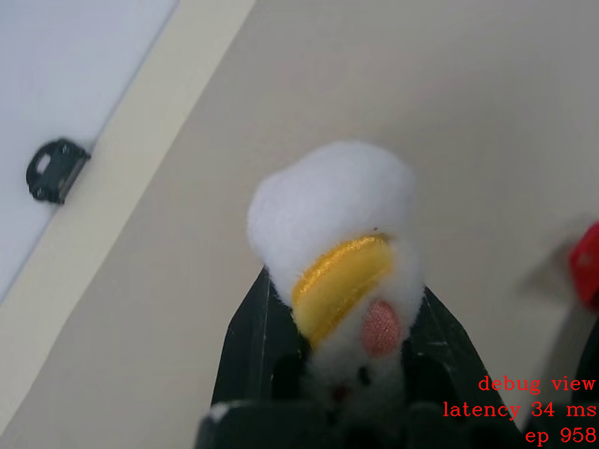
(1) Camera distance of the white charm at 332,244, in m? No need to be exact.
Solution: It's roughly 0.06 m from the lens.
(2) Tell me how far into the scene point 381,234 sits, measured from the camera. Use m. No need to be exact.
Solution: It's roughly 0.07 m from the lens.
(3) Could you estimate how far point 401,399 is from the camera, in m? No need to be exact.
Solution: Approximately 0.07 m.
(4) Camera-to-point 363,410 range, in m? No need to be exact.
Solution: About 0.07 m.
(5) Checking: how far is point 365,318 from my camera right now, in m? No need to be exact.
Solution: Approximately 0.06 m.
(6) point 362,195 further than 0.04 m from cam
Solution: Yes.
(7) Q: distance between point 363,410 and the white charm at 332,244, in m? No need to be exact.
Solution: Just about 0.03 m.
